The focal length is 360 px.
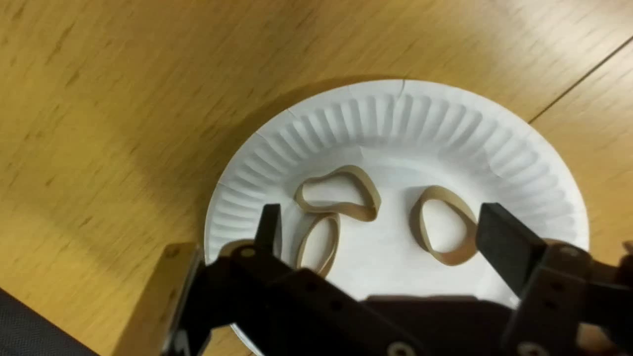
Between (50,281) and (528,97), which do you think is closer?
(528,97)

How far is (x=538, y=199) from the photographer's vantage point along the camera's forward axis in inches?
8.16

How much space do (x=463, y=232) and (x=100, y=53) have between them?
237mm

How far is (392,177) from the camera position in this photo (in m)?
0.214

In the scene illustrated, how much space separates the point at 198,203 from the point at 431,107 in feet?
0.508

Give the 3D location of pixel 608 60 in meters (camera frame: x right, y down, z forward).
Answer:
(0.145, -0.059, 0.180)

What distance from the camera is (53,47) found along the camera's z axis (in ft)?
0.691

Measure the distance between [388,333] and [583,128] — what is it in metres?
0.185

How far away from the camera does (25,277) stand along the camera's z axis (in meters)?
0.276

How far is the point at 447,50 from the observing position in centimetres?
18.8

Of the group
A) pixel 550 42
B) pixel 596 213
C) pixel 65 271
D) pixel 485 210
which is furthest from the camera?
pixel 65 271

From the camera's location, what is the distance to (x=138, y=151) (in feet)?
0.750

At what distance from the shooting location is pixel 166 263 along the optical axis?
11.0 cm

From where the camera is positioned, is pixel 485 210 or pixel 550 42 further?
pixel 550 42

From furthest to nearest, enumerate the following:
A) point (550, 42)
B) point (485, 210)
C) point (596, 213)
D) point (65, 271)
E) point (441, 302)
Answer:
point (65, 271) → point (596, 213) → point (550, 42) → point (485, 210) → point (441, 302)

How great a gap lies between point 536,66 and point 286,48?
130 millimetres

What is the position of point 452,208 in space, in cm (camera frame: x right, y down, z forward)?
(8.1, 1.8, 21.4)

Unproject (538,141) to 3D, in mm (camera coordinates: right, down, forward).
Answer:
(119, -20, 193)

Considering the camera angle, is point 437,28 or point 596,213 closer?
point 437,28

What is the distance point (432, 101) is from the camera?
0.189 m

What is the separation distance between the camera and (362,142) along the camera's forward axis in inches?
8.03

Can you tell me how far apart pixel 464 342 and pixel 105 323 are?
11.64 inches

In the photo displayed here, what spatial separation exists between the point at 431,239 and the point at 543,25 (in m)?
0.129
